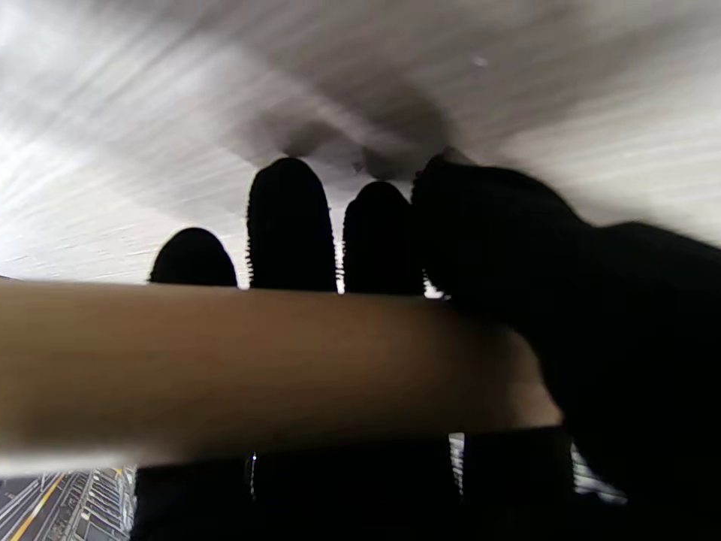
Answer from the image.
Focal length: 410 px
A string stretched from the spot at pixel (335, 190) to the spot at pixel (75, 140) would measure 0.068 metres.
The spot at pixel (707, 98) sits 0.074 metres from the camera.
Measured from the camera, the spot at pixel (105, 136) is 0.094 metres away.
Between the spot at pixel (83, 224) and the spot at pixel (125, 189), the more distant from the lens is the spot at pixel (83, 224).
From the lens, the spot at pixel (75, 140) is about 0.097 metres away.
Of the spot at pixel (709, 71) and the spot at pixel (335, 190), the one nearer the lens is the spot at pixel (709, 71).
